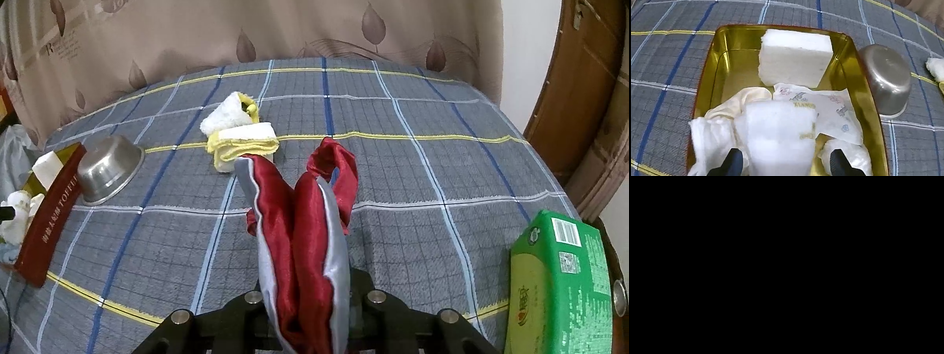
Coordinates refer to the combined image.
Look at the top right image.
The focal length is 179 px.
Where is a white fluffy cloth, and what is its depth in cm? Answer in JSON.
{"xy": [779, 152], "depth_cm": 12.2}
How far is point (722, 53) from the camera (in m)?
0.220
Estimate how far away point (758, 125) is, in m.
0.124
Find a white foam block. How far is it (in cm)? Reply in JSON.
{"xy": [795, 59], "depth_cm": 18.1}
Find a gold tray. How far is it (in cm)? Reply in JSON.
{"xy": [857, 66], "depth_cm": 20.3}
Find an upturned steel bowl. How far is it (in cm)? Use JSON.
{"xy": [888, 77], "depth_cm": 20.6}
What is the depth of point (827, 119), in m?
0.167
